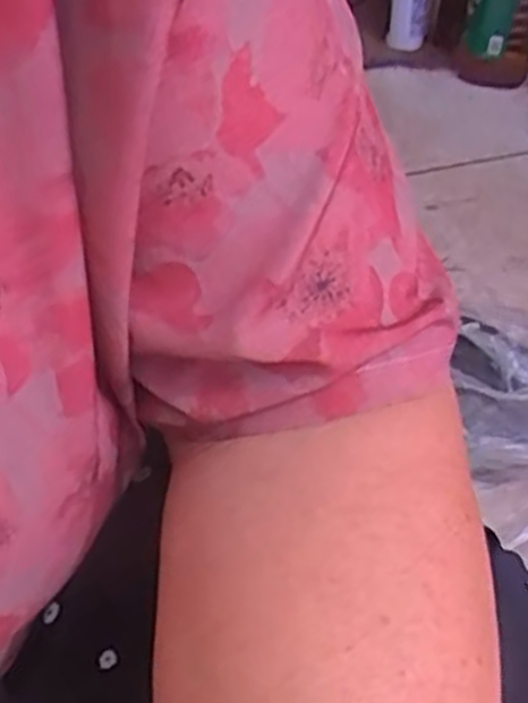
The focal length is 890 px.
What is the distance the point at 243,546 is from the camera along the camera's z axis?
222 mm

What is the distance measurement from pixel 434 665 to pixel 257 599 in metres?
0.04

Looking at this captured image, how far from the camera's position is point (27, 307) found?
21.0cm

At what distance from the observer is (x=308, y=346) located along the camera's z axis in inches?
8.89

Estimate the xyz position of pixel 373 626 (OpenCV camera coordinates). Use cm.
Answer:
(2.5, 6.3, 19.9)

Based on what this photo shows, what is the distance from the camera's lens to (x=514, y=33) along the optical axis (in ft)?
6.03

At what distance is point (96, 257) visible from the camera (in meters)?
0.21

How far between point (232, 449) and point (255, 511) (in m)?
0.02

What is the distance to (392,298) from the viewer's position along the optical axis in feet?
0.81

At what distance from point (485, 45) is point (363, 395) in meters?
1.75

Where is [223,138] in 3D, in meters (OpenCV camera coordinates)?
(-0.009, -0.049, 0.209)

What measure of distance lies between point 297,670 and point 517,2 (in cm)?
178.4

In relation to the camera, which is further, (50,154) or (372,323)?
(372,323)

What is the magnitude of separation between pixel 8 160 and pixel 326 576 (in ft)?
0.38

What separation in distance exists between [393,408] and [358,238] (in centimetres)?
4.6

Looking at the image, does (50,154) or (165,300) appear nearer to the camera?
(50,154)

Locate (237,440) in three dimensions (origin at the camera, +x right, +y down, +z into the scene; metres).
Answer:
(-0.007, 0.025, 0.244)

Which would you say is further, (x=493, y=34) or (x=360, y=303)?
(x=493, y=34)

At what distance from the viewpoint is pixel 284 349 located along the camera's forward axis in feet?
0.73

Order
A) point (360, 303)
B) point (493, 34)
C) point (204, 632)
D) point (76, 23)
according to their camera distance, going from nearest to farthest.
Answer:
point (76, 23), point (204, 632), point (360, 303), point (493, 34)

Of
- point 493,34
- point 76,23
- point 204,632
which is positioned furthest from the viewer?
point 493,34

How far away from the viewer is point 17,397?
0.707ft

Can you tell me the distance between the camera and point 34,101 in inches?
7.52
